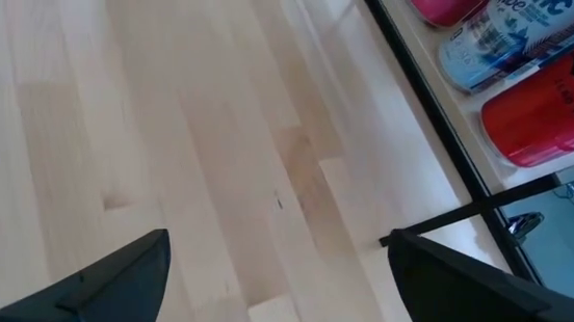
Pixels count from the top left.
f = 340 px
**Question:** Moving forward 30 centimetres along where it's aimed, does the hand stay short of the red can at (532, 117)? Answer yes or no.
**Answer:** no

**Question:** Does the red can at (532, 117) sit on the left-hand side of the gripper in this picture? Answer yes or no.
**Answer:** no

